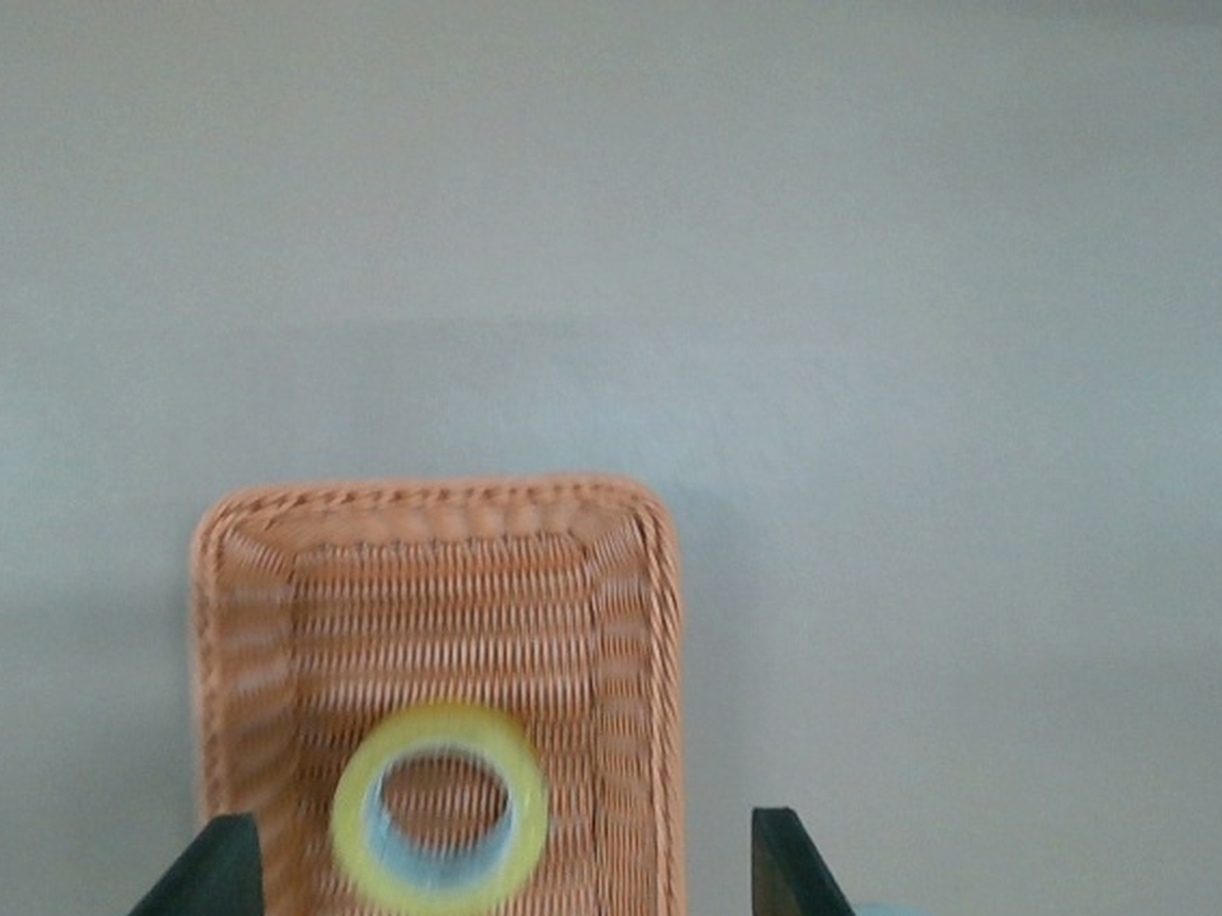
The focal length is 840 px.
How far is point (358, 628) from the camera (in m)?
0.47
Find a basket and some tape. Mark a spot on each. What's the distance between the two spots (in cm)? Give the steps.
Basket: at (352, 604), depth ~ 47.1 cm
Tape: at (423, 884), depth ~ 44.1 cm
Gap in the image plane ~ 15.3 cm
Depth gap = 47.1 - 44.1 = 3.0 cm
Total distance = sqrt(gap in the image plane**2 + depth gap**2) = sqrt(15.3**2 + 3.0**2) = 15.6 cm
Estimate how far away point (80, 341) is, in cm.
46.4
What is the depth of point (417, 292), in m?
0.48
